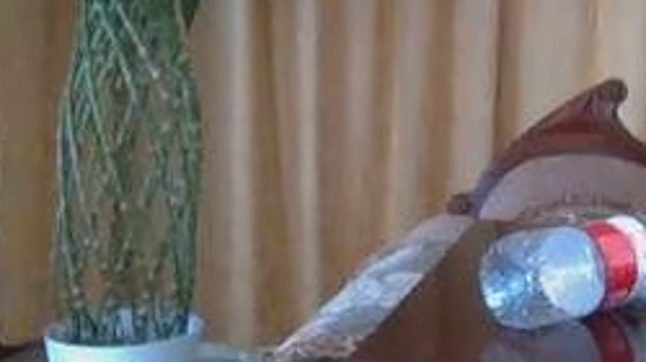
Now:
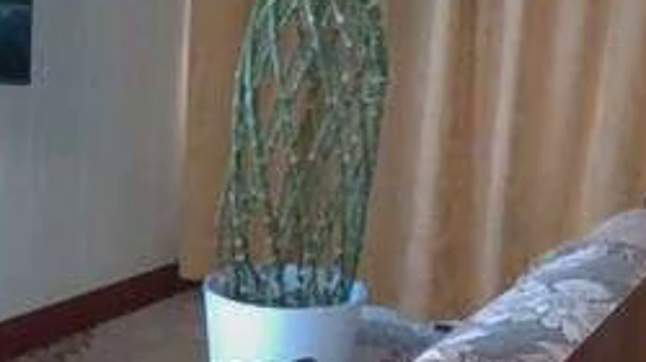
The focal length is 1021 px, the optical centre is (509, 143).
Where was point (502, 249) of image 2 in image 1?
[321, 273]
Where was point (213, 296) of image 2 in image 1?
[56, 345]
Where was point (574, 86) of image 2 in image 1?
[371, 116]
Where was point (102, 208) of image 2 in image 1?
out of view
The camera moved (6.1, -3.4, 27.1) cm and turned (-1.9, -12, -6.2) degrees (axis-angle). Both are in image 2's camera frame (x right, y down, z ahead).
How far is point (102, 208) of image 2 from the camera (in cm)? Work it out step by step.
In image 1: out of view, so can't triangulate
Depth ≈ 262.8 cm
